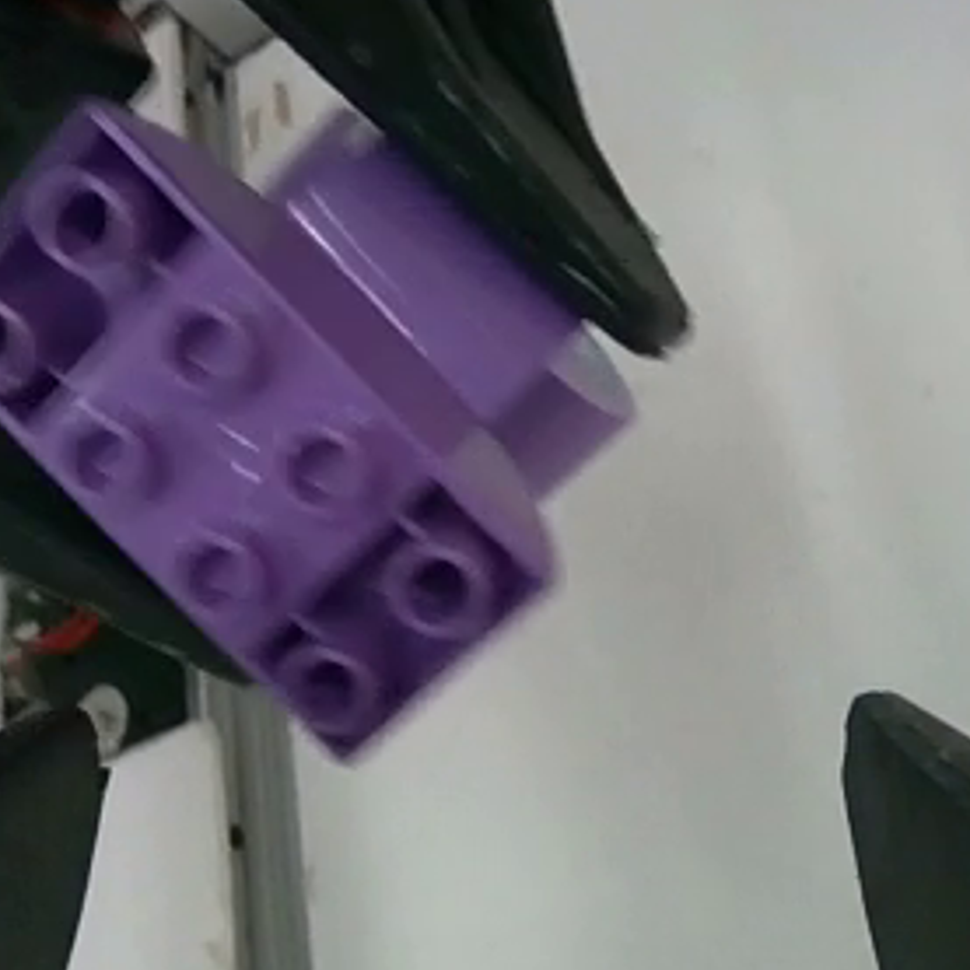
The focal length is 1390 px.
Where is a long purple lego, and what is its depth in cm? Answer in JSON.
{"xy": [313, 428], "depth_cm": 13.3}
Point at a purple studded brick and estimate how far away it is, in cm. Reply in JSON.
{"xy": [530, 369], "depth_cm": 15.3}
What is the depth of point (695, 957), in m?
0.403
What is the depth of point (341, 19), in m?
0.134
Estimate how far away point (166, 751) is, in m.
0.545
